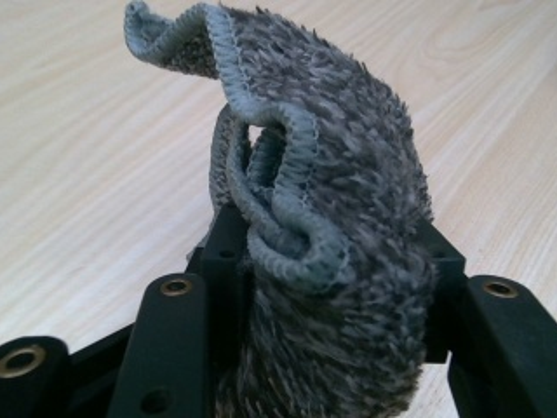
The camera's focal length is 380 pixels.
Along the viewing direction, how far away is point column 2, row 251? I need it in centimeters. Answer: 17.4
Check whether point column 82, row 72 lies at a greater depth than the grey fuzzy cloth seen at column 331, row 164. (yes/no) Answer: Yes.
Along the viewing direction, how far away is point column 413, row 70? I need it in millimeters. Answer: 254
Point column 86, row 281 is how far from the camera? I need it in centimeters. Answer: 16.9
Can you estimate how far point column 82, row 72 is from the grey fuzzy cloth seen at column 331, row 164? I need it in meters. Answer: 0.227
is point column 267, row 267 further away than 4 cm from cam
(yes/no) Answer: Yes.
